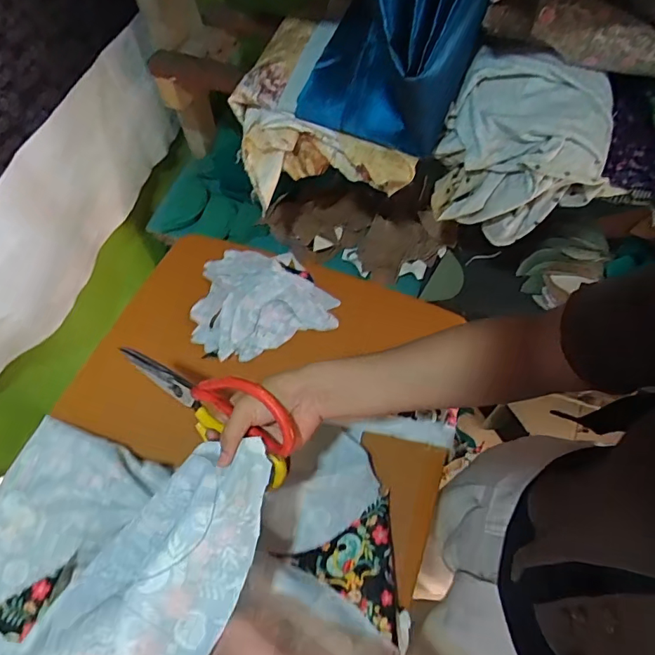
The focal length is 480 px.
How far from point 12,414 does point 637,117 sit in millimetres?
989

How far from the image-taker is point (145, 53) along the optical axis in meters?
0.78

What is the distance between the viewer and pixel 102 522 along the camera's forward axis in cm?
55.2

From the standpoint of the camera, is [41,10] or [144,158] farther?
[144,158]

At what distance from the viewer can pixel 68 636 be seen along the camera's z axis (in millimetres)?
413

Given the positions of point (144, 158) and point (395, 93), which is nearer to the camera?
point (395, 93)

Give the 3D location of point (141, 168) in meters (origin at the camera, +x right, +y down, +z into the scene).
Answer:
(-0.348, -0.297, 0.906)

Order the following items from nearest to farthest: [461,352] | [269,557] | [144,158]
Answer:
[461,352]
[269,557]
[144,158]

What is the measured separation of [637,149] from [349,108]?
0.33 m

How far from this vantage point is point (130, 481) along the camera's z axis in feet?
1.73

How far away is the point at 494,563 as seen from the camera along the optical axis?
0.43m

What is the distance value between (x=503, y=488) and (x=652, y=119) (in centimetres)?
43.7

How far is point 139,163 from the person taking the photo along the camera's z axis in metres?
0.89

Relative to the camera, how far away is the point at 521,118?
0.53m

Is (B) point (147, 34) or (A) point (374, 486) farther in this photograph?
(B) point (147, 34)

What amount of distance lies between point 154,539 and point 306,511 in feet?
0.54

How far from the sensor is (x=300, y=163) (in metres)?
0.65

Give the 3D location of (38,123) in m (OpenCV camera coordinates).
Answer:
(-0.382, -0.270, 0.640)

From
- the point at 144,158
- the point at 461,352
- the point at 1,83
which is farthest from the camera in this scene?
the point at 144,158

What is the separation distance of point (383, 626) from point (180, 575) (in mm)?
216

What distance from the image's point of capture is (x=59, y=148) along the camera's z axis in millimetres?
713

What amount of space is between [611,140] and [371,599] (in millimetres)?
570

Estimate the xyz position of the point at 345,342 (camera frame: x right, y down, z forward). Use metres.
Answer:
(0.024, 0.020, 0.675)
